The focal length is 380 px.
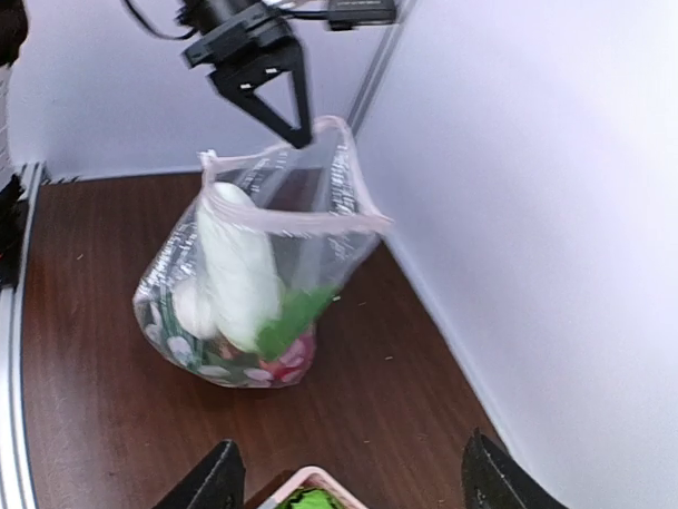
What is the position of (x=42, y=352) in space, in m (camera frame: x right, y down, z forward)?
(-0.417, 0.136, 0.406)

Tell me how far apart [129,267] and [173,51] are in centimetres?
40.0

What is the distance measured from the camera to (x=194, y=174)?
2.447 ft

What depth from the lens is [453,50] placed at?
2.037 feet

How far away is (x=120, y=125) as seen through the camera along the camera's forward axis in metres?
0.646

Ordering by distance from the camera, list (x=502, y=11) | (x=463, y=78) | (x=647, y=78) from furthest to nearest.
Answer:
1. (x=463, y=78)
2. (x=502, y=11)
3. (x=647, y=78)

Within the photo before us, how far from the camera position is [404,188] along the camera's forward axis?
790 mm

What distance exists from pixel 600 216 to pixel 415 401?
1.314 ft

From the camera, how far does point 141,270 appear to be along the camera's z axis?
0.558 m

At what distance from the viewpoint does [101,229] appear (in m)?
0.575

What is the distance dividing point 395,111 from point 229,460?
0.804 m

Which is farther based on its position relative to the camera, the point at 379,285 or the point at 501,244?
the point at 379,285

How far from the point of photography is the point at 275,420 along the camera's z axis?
0.480 m

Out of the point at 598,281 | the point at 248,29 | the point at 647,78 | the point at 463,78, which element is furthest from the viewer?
the point at 463,78

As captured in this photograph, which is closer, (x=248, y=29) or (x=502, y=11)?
(x=248, y=29)

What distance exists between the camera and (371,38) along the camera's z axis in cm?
74.5

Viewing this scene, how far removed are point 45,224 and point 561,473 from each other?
1.001m

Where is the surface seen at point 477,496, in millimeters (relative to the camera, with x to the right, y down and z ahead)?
(34, 61, 77)

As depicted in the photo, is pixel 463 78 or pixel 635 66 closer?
pixel 635 66

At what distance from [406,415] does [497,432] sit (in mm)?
185

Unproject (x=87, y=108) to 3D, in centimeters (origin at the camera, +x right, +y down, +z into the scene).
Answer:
(-49.0, -28.2, 58.4)

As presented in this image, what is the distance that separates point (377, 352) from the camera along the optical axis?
61.4 centimetres

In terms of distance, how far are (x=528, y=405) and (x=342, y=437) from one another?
1.074ft
